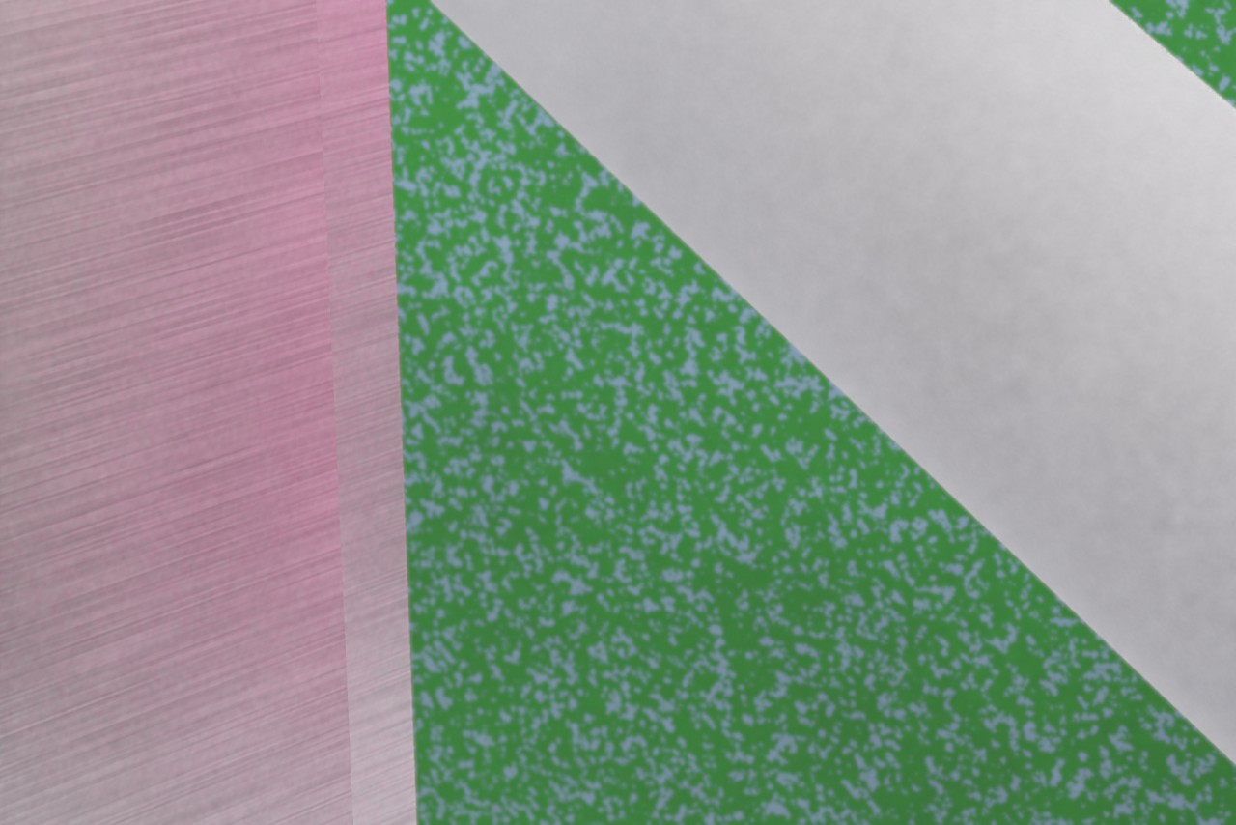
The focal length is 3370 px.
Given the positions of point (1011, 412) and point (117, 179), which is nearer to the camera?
point (117, 179)

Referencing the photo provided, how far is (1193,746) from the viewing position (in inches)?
30.99

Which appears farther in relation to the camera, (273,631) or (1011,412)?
(1011,412)

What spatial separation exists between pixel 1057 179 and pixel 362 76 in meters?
0.11

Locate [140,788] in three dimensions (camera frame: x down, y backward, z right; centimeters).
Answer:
(3.9, -34.7, -4.9)

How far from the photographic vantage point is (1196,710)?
0.43 m

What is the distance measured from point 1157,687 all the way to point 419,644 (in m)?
0.47

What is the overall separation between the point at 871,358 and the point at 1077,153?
0.129ft

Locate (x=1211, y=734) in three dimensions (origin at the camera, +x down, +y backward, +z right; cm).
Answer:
(4.2, -43.5, 7.7)

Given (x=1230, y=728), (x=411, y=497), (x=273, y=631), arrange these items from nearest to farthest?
(x=273, y=631) < (x=1230, y=728) < (x=411, y=497)

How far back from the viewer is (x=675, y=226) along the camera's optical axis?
0.47 meters

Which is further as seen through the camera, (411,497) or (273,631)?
(411,497)

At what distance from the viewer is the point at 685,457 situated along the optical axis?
2.738ft

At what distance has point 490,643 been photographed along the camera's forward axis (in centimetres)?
88.6

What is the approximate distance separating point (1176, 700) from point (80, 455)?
0.17 meters

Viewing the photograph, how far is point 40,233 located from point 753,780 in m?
0.55

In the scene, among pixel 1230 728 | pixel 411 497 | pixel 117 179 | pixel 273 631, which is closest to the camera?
pixel 117 179

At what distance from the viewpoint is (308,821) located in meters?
0.36

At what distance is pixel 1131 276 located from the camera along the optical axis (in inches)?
16.65

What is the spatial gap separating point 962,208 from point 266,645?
4.83 inches

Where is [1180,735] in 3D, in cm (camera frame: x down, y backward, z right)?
(7.5, -78.8, 13.1)

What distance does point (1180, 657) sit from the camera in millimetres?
426

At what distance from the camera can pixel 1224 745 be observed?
43.4 centimetres
